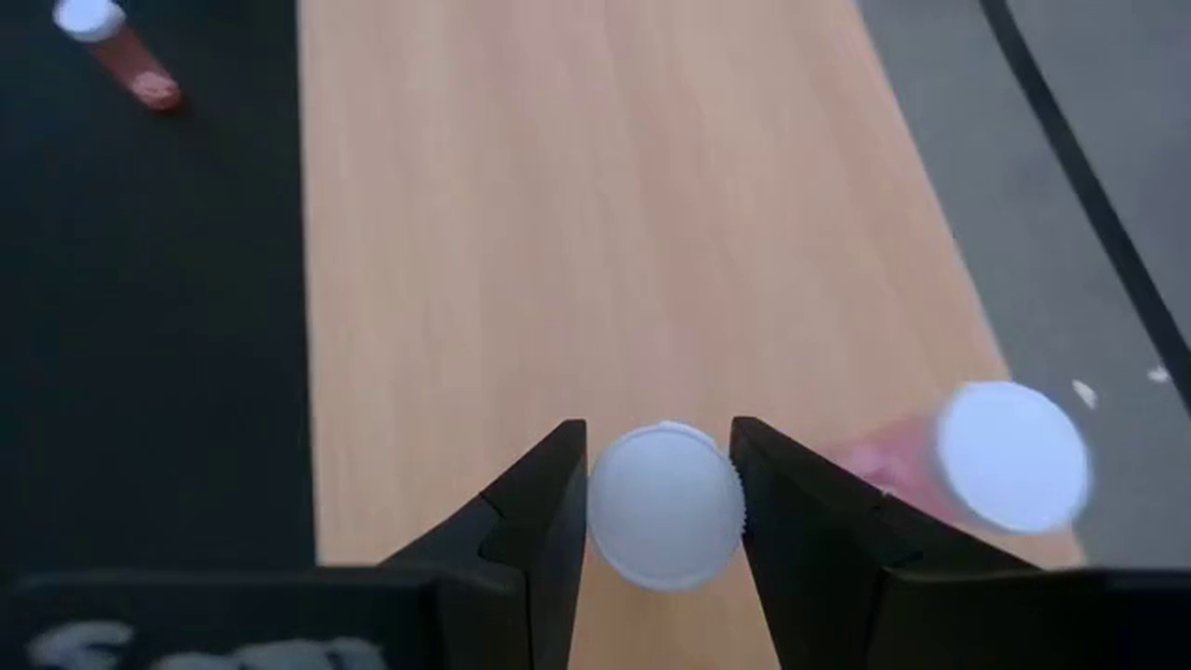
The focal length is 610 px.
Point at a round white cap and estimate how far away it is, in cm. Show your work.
Pixel: (665, 507)
Endpoints: (666, 421), (666, 590)
Apparent size = 590 − 421 = 169 px
True size ≈ 2.6 cm
Distance from the camera = focal length × true size / apparent size = 610 × 2.6 / 169 = 9.4 cm
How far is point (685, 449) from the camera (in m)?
0.097
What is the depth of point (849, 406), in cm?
16.7
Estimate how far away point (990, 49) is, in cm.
151.9
